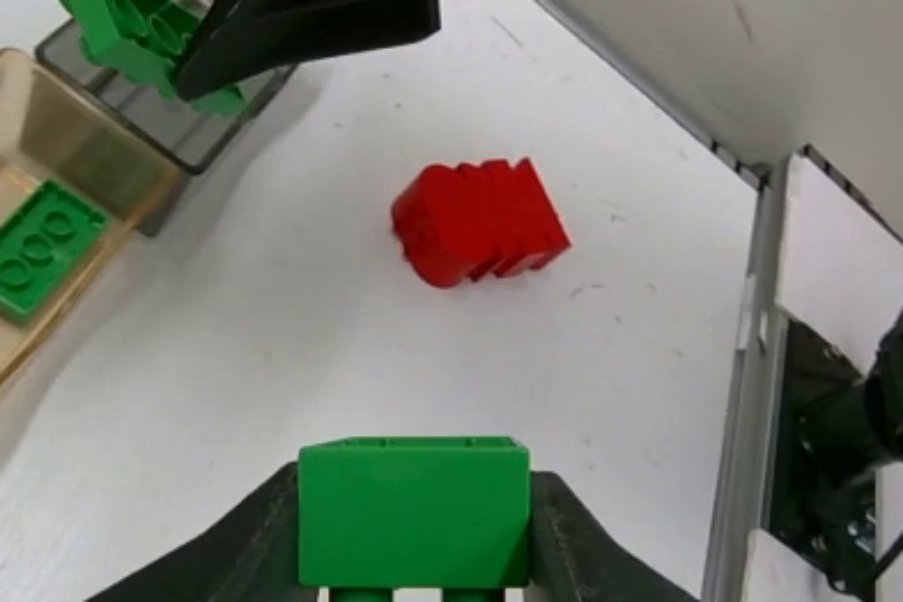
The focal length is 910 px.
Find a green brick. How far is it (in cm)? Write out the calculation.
Location: (24, 263)
Edges: (3, 223), (65, 278)
Apparent span = sqrt((65 - 3)^2 + (278 - 223)^2) = 83 px
Physical span: about 3.4 cm
Depth = focal length * physical span / apparent span = 910 * 3.4 / 83 = 37.3 cm
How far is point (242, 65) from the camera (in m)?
0.260
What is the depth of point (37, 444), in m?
0.367
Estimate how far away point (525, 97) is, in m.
0.634
